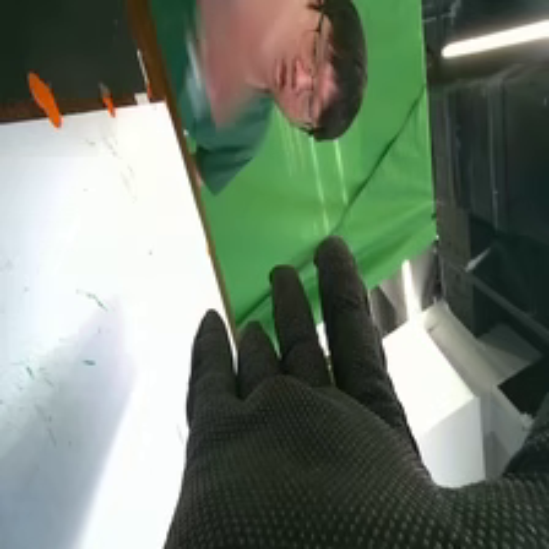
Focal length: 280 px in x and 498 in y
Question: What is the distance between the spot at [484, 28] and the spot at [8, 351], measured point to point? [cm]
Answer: The segment joining the spot at [484, 28] and the spot at [8, 351] has a length of 206 centimetres.

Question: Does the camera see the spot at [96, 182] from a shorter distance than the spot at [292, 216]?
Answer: yes

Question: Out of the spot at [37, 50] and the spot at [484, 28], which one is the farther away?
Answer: As for the spot at [37, 50] and the spot at [484, 28], the farther away is the spot at [484, 28].

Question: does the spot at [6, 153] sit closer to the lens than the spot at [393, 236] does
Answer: yes

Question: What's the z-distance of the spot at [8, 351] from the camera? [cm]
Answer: The scene depth at the spot at [8, 351] is 12 centimetres.

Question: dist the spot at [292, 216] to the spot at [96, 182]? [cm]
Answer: The straight-line distance between the spot at [292, 216] and the spot at [96, 182] is 103 centimetres.

